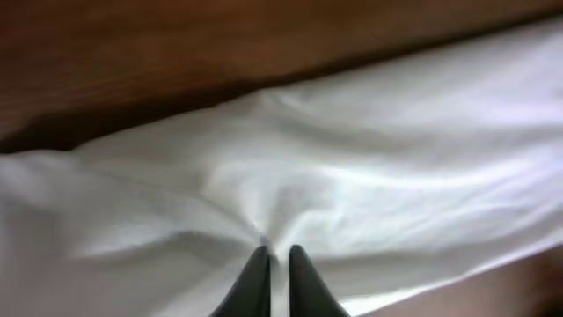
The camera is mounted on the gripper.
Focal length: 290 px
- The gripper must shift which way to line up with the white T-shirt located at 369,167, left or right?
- right
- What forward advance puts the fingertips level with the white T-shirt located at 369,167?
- 5.5 cm
